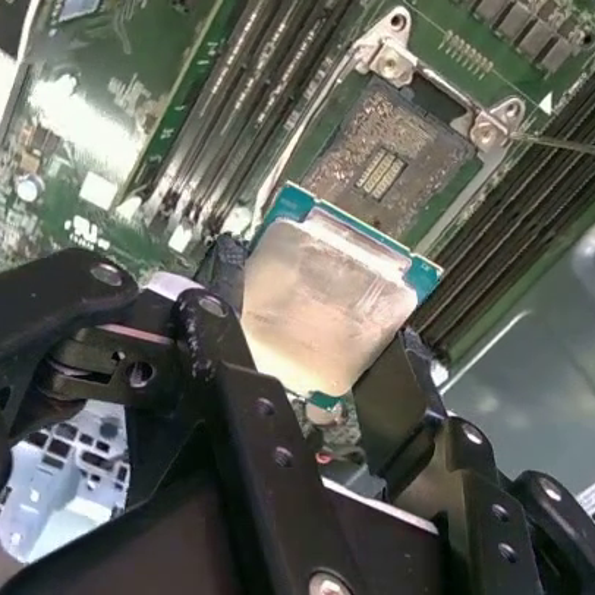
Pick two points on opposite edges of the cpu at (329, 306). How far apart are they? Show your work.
Actual size: about 4.2 cm
Edges: (247, 257), (388, 342)
Apparent size = sqrt((388 - 247)^2 + (342 - 257)^2) = 165 px
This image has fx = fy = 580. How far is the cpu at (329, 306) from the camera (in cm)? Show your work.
Depth = focal length * actual size / apparent size = 580 * 4.2 / 165 = 14.8 cm
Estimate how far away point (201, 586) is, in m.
0.06
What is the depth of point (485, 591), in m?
0.07
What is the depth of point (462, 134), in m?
0.22
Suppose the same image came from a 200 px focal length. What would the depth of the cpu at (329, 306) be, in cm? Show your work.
Depth = focal length * actual size / apparent size = 200 * 4.2 / 165 = 5.1 cm
